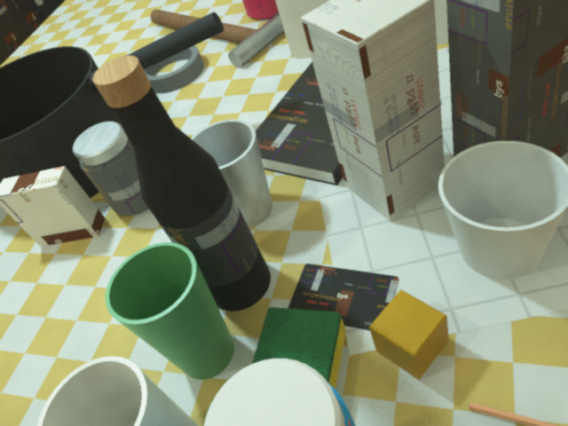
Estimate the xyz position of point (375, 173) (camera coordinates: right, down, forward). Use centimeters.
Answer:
(7.9, -3.4, 43.9)

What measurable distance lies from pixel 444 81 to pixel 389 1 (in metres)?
0.247

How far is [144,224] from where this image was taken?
567 millimetres

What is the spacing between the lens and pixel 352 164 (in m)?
0.471

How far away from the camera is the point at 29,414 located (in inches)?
17.38

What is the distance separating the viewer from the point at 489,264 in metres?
0.392

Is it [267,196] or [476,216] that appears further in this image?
[267,196]

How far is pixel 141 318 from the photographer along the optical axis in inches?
15.38

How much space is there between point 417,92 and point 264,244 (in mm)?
200

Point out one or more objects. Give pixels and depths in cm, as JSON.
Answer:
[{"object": "jar", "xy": [111, 166], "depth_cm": 52.5}]

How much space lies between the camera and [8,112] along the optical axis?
70.2cm

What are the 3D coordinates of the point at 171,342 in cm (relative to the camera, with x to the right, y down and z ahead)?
(-7.9, 9.1, 36.0)

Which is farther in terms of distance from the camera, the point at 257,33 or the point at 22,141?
the point at 257,33

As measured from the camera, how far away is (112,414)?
0.350 m

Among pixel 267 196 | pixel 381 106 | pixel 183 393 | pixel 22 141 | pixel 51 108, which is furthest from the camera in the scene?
pixel 51 108

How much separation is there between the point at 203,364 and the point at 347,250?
0.161 meters

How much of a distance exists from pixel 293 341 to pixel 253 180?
0.159 metres

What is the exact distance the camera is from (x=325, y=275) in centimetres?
45.3
